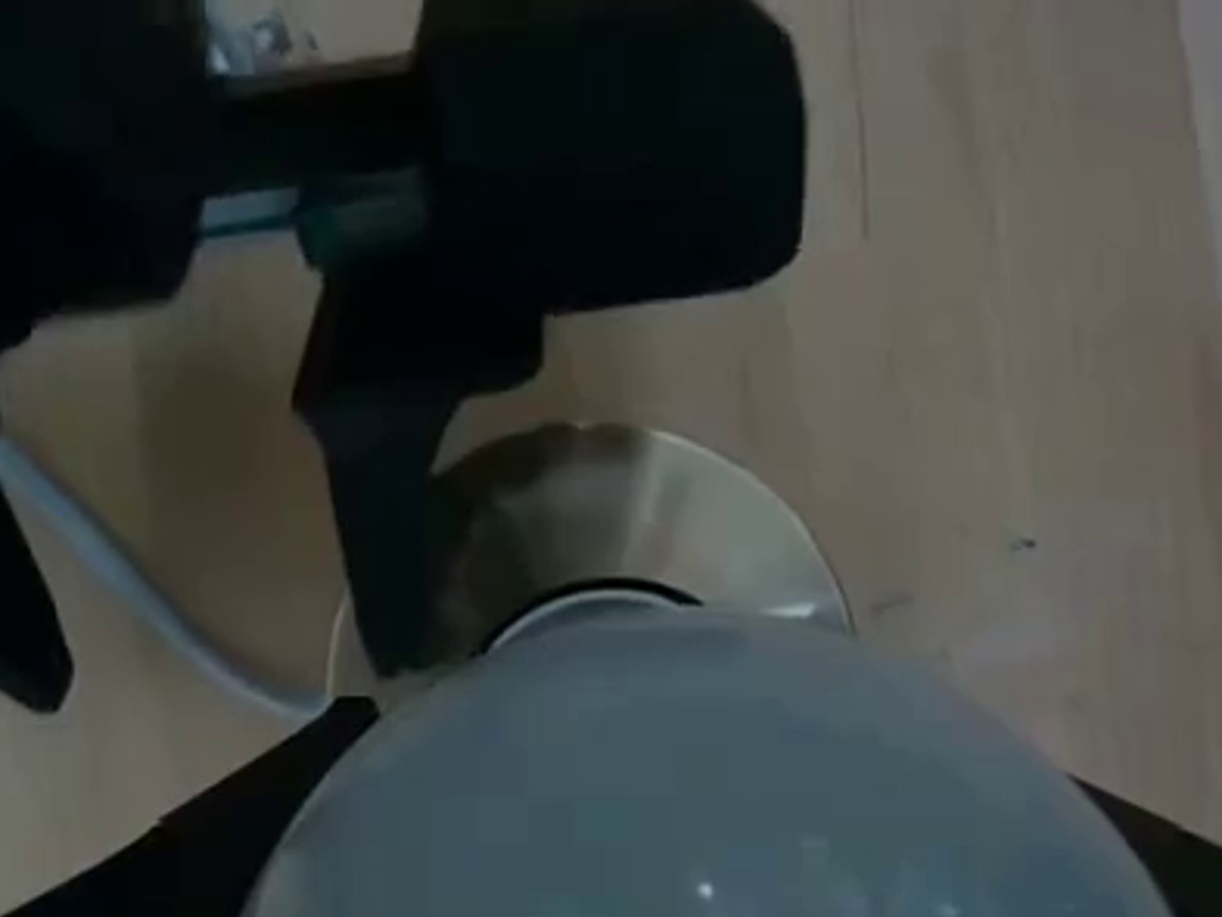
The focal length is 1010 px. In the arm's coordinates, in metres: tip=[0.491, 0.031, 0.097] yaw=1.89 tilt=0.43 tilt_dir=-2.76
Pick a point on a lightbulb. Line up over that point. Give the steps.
Lightbulb: pixel (698, 859)
Spot straight below the gripper: (629, 744)
Error right in the picture ≈ 0.002 m
Error up in the picture ≈ -0.002 m
Picture right, in the arm's axes = (cos(yaw), sin(yaw)) = (cos(1.89), sin(1.89)) = (-0.314, 0.949)
Picture up, in the arm's axes = (-sin(yaw), cos(yaw)) = (-0.949, -0.314)
Move = error right × picture right + error up × picture up = 0.002 × (-0.314, 0.949) + (-0.002) × (-0.949, -0.314) = (0.001, 0.003) m
Target = tip + move = (0.491, 0.031) + (0.001, 0.003) = (0.492, 0.034) m
Distance to move = √(0.001² + 0.003²) = 0.003 m
Lined up before the move (within 0.02 m)? 0.003 < 0.02, so yes
